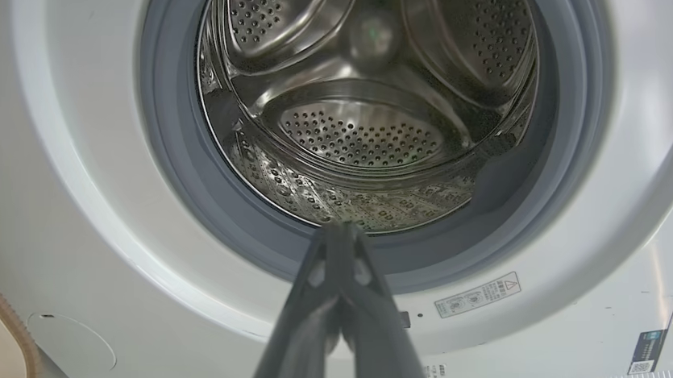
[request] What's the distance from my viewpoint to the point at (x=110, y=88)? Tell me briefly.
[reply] The estimated depth of the point at (x=110, y=88) from the camera is 12.4 inches.
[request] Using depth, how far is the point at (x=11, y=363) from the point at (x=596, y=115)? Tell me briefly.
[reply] Measured in 3D, the distance from the point at (x=11, y=363) to the point at (x=596, y=115) is 21.2 inches.
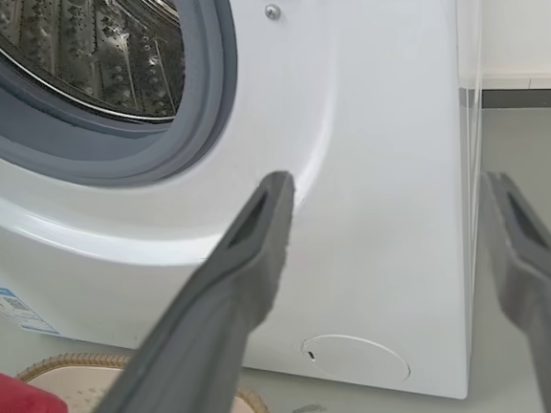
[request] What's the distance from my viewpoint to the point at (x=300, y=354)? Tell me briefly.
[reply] The estimated depth of the point at (x=300, y=354) from the camera is 20.8 inches.
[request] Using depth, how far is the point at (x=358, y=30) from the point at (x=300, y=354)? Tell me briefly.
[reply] Measured in 3D, the distance from the point at (x=358, y=30) to the point at (x=300, y=354) is 15.3 inches.
